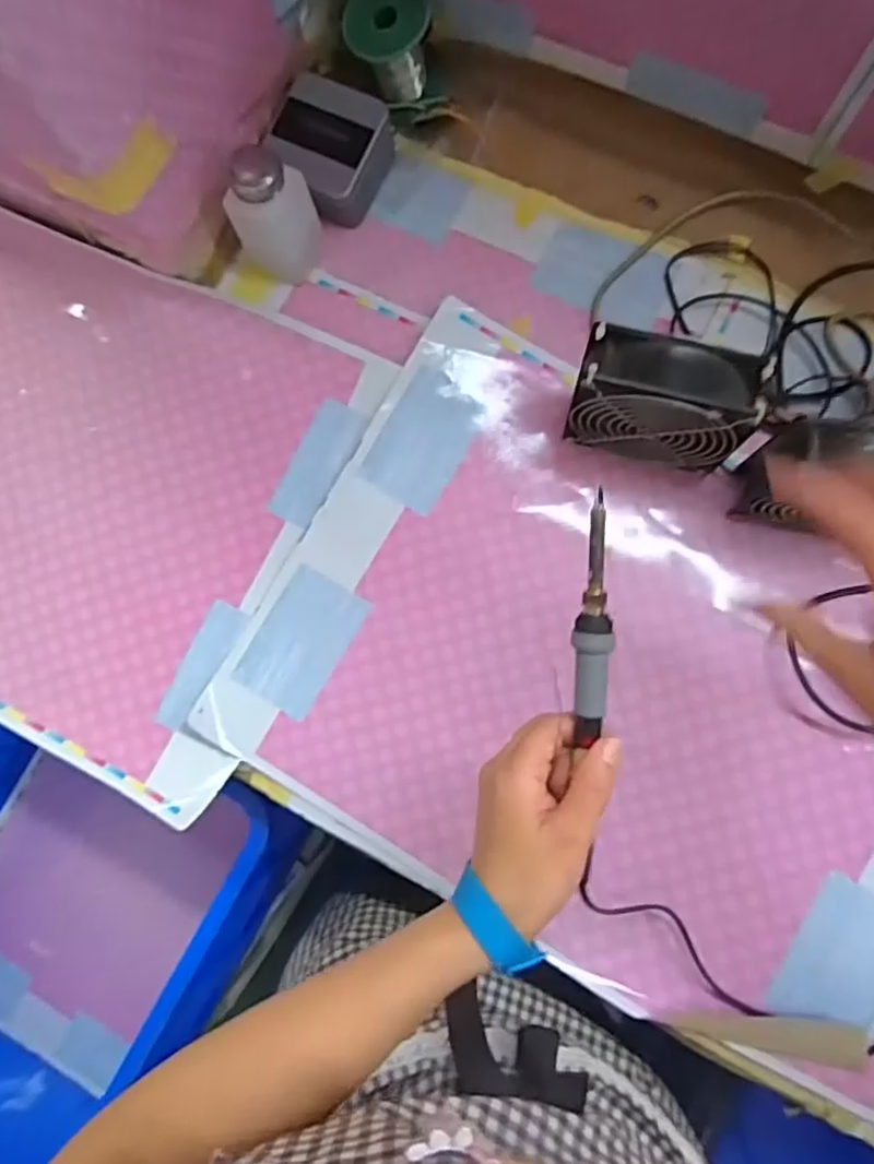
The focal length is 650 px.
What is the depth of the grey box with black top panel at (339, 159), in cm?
55.1
